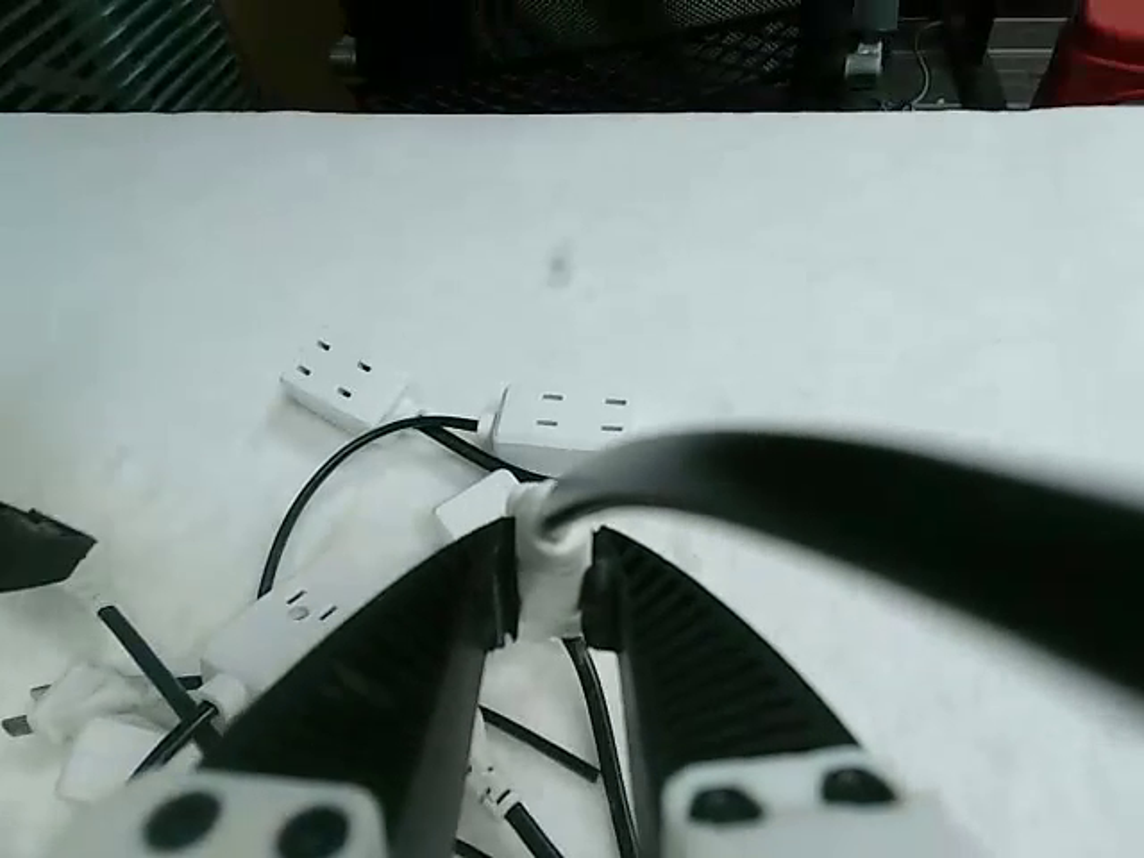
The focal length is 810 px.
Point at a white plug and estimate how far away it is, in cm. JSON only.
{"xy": [335, 379], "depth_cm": 30.5}
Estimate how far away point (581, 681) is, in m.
0.23
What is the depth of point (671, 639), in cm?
10.8
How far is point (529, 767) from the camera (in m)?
0.22
